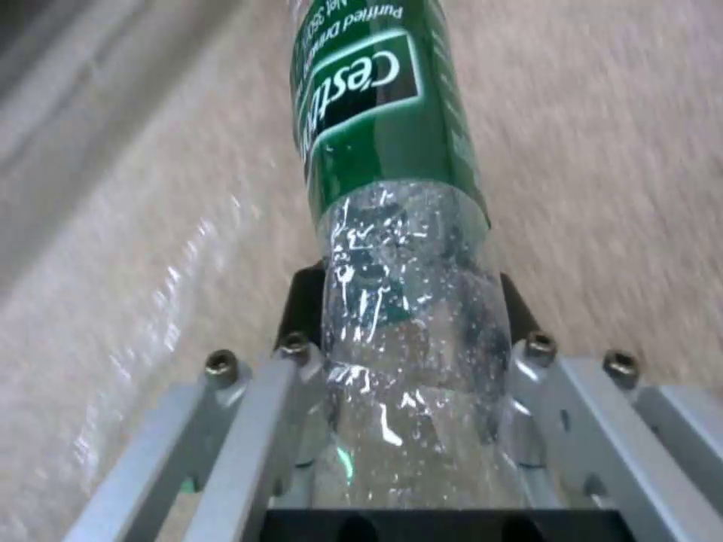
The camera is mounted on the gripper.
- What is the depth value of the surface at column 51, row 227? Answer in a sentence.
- Relative to the camera, the surface at column 51, row 227 sits at a depth of 31.3 cm.
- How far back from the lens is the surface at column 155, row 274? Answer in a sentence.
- The distance from the camera to the surface at column 155, row 274 is 24.0 cm.
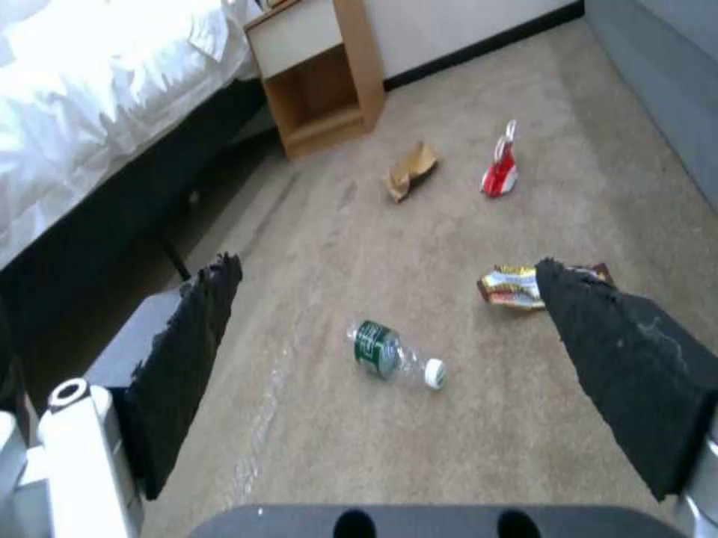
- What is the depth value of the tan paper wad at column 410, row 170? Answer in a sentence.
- Relative to the camera, the tan paper wad at column 410, row 170 sits at a depth of 99.6 cm.
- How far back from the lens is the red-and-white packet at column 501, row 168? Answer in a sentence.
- The distance from the camera to the red-and-white packet at column 501, row 168 is 85.5 cm.
